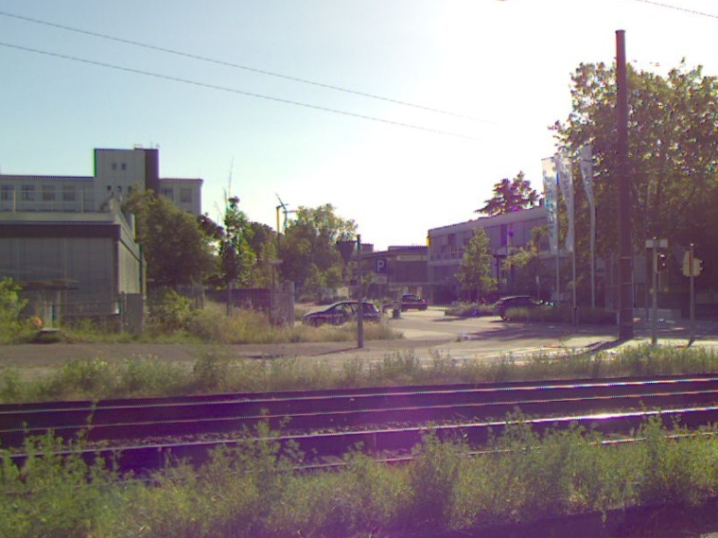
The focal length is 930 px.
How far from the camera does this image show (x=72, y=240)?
4588 cm

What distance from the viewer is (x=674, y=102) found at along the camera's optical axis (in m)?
60.2

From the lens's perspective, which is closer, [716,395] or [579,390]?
[716,395]

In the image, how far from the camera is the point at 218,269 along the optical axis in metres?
33.5

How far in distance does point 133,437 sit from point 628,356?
378 inches

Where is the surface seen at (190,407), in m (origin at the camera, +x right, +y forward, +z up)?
(-1.97, 11.49, -1.59)

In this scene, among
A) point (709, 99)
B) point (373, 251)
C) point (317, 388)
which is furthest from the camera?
point (709, 99)

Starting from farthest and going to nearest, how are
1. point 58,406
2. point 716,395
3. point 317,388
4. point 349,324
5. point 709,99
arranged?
point 709,99 → point 349,324 → point 317,388 → point 716,395 → point 58,406

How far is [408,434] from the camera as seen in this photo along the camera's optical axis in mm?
9192

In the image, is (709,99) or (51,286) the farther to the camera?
(709,99)

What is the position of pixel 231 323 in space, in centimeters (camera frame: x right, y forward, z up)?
(-365, 2811, -155)

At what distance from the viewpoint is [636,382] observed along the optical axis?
559 inches

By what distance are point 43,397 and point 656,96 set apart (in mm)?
55713

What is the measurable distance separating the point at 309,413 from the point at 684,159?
172ft

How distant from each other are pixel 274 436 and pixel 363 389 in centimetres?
465

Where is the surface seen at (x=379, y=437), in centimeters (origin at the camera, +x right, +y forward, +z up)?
(22, 905, -156)

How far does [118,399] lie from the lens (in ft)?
39.1

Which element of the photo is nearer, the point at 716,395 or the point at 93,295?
the point at 716,395

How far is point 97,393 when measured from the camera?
11.8m

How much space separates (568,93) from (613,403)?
58.6 meters

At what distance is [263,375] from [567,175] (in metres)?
45.2

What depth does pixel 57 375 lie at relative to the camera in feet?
39.5

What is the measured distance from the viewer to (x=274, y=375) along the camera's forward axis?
42.9ft
